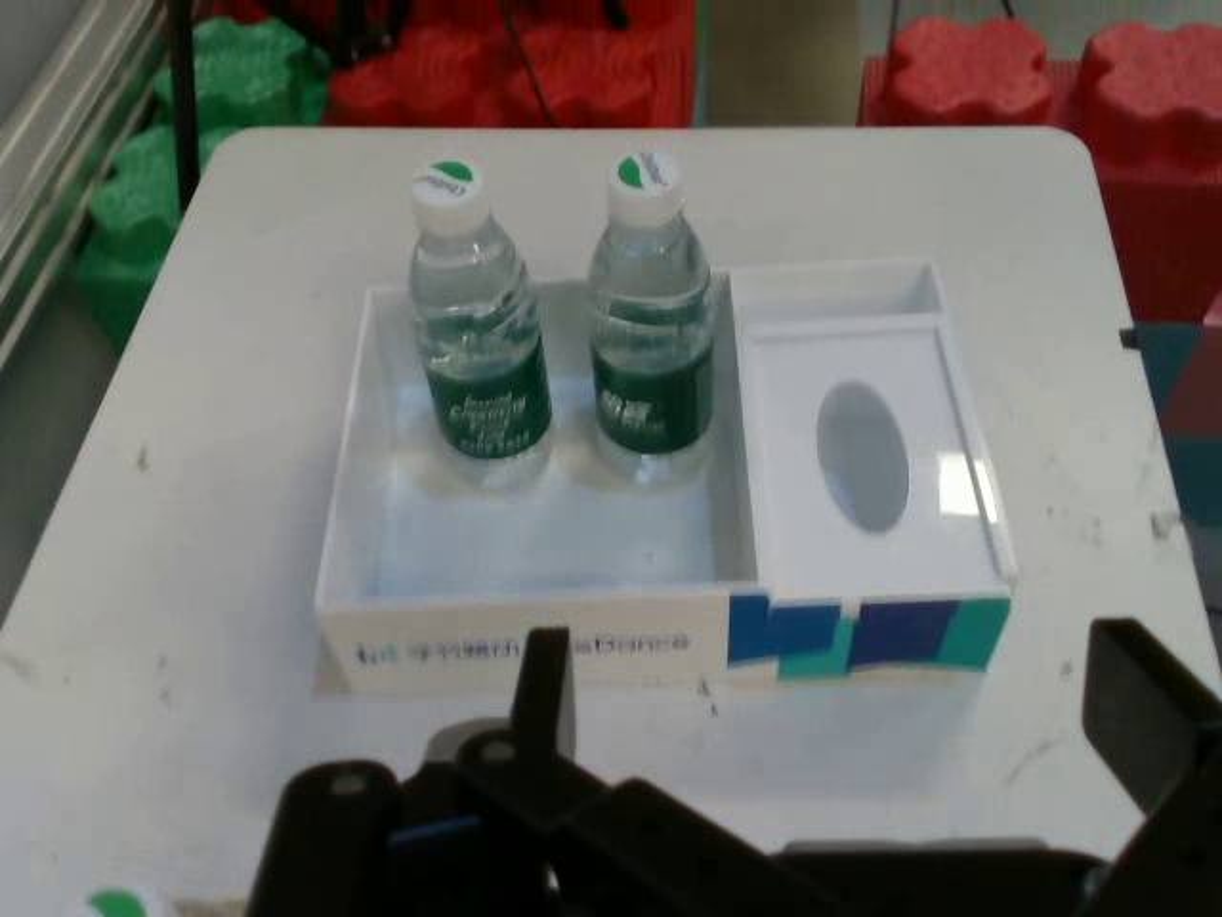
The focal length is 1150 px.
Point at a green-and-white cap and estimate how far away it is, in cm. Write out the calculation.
Location: (451, 205)
Endpoints: (451, 159), (451, 234)
Apparent size = 234 - 159 = 75 px
True size ≈ 3.3 cm
Depth = focal length × true size / apparent size = 1150 × 3.3 / 75 = 50.6 cm
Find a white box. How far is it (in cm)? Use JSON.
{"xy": [739, 568], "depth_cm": 56.2}
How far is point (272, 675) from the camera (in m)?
0.572
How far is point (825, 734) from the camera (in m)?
0.534
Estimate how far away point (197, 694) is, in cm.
56.9
